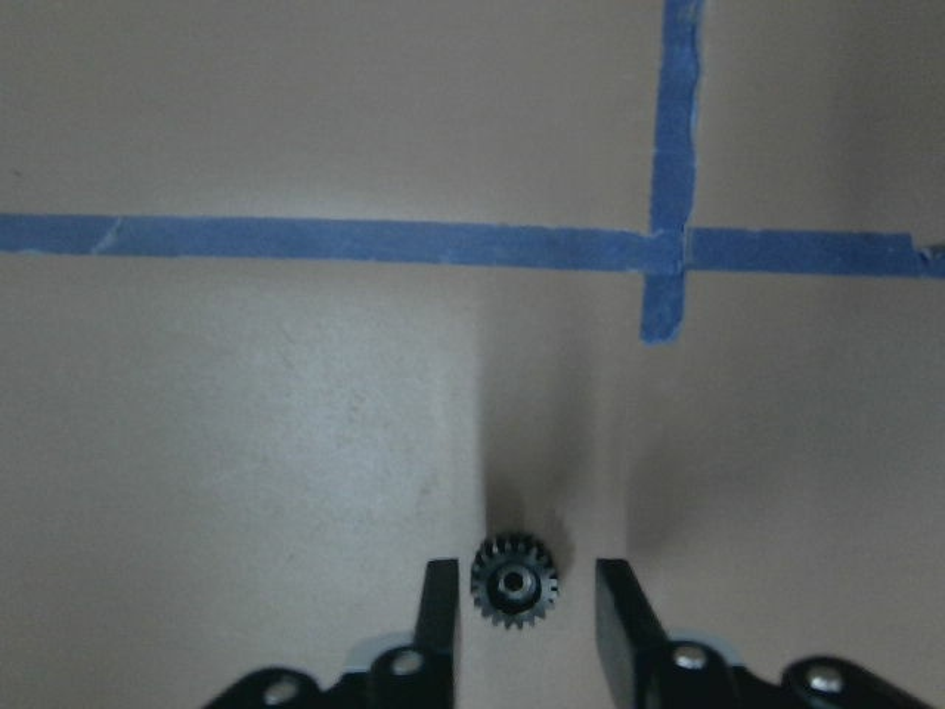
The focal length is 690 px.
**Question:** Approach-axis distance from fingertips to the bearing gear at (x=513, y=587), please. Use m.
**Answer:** 0.013 m

